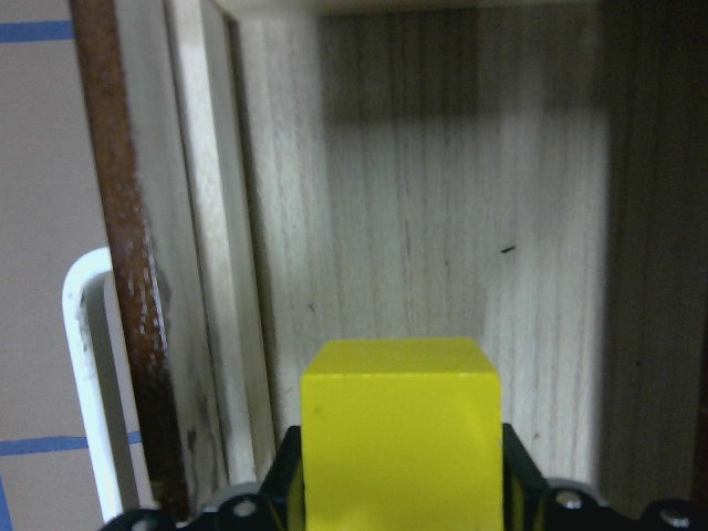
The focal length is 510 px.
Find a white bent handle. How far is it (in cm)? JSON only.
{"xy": [82, 293], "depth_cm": 15.3}
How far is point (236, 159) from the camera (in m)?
0.161
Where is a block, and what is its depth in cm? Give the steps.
Pixel: (402, 414)
Edges: (303, 436), (502, 434)
Apparent size = sqrt((502 - 303)**2 + (436 - 434)**2) = 199 px
Actual size ~ 4.9 cm
Depth = focal length * actual size / apparent size = 510 * 4.9 / 199 = 12.6 cm
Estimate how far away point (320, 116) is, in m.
0.173
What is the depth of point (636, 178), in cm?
18.4
